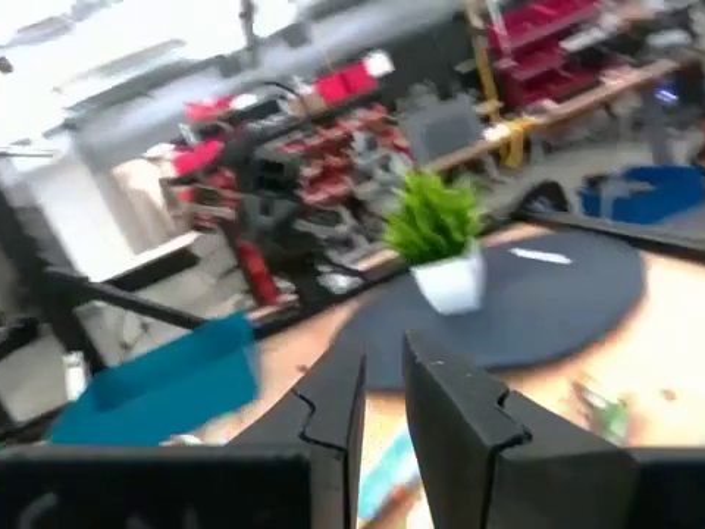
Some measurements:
1. Let me know whether the spot at pixel 68,27 is farther from the camera than 2 m.
A: Yes
B: No
A
2. Is the spot at pixel 52,174 or is the spot at pixel 35,400 the farther one from the camera?
A: the spot at pixel 52,174
B: the spot at pixel 35,400
A
3. Camera-to-spot at pixel 113,175 range?
A: 2.1 m
B: 4.4 m
B
4. the spot at pixel 689,203 or the spot at pixel 63,434 nearer to camera
A: the spot at pixel 63,434
B: the spot at pixel 689,203
A
